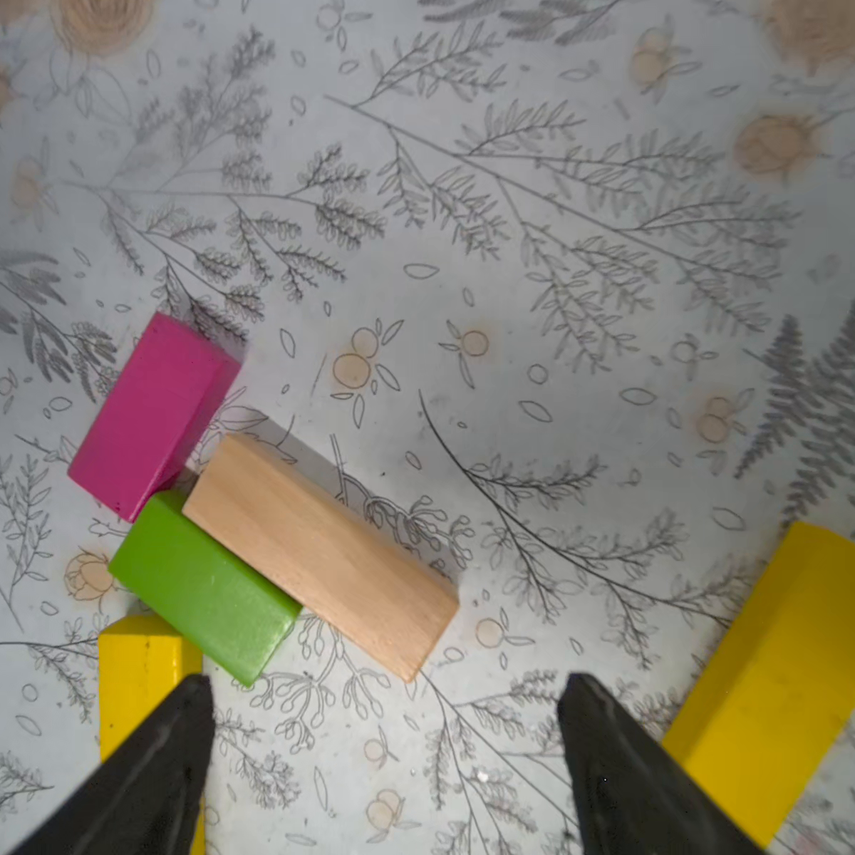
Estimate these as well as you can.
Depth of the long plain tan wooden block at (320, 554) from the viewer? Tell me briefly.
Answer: About 15.3 centimetres.
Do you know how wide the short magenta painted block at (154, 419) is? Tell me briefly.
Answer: About 3.1 centimetres.
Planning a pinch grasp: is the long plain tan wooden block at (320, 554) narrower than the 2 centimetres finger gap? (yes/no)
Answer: No
